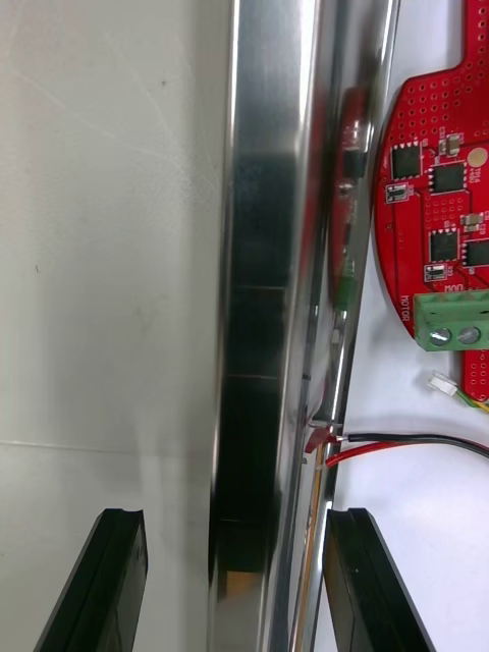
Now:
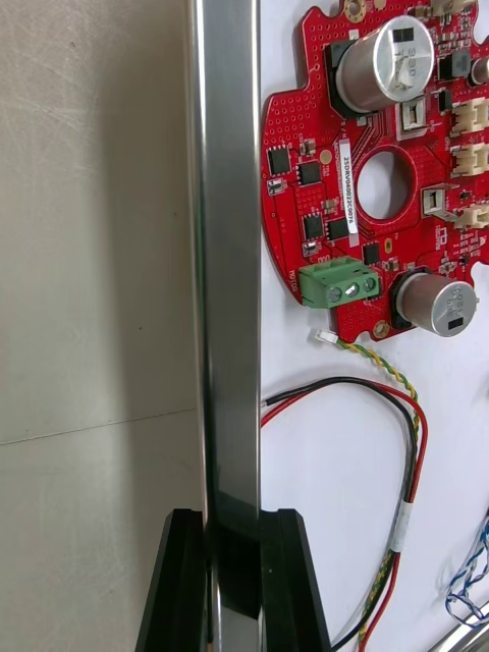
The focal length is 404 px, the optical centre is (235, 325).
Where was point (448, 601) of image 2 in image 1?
out of view
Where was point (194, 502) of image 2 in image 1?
out of view
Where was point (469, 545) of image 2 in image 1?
out of view
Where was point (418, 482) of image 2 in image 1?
out of view
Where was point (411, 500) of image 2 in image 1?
out of view
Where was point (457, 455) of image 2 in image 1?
out of view
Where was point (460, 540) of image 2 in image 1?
out of view
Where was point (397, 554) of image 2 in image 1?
out of view
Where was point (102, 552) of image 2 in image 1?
out of view
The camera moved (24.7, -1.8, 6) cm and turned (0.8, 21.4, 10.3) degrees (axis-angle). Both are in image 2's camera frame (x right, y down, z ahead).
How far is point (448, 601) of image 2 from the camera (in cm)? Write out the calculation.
Same point in image 1: out of view, so can't triangulate
Estimated depth ≈ 24.4 cm
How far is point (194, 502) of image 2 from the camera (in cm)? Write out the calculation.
Same point in image 1: out of view, so can't triangulate
Estimated depth ≈ 15.3 cm
